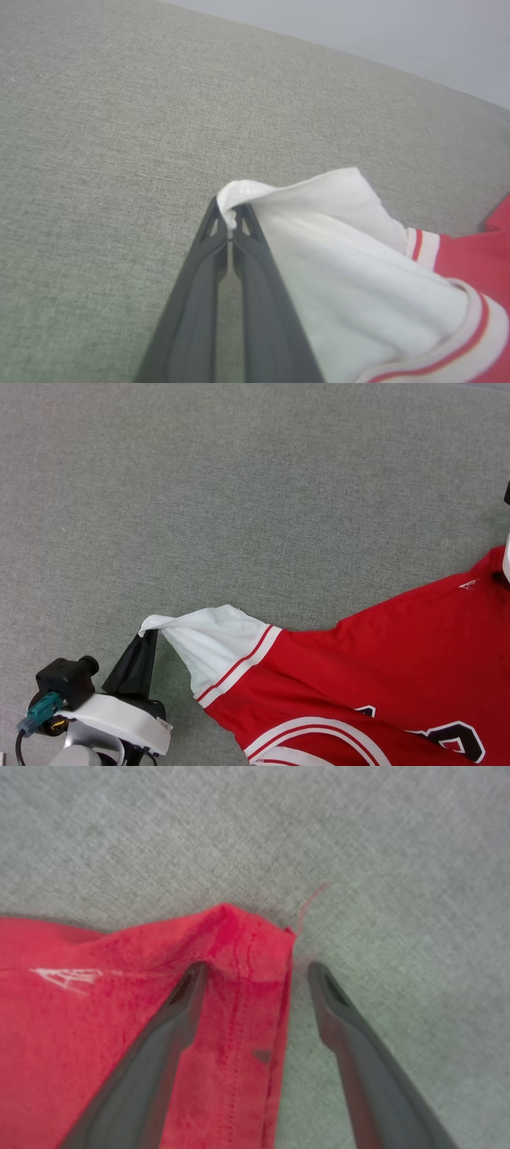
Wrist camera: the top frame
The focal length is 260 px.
- estimated 3D distance, the surface at (179,180) to the pale wall near (432,42): 0.647 m.
- estimated 3D distance, the surface at (443,55) to the surface at (77,282): 0.743 m.
- estimated 3D distance, the surface at (59,161) to the surface at (480,198): 0.310 m.
- estimated 3D distance, the surface at (493,123) to the surface at (461,57): 0.340 m.
- the surface at (77,282) distance from viewpoint: 0.113 m.
- distance from camera to the surface at (179,180): 0.153 m.
- depth of the pale wall near (432,42): 0.540 m.
